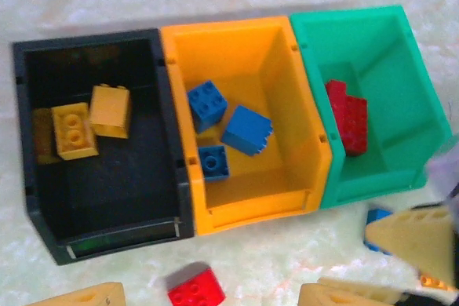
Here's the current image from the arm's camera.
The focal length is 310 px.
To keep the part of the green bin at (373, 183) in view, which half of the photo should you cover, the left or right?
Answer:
Left.
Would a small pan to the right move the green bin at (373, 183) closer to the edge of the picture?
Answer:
No.
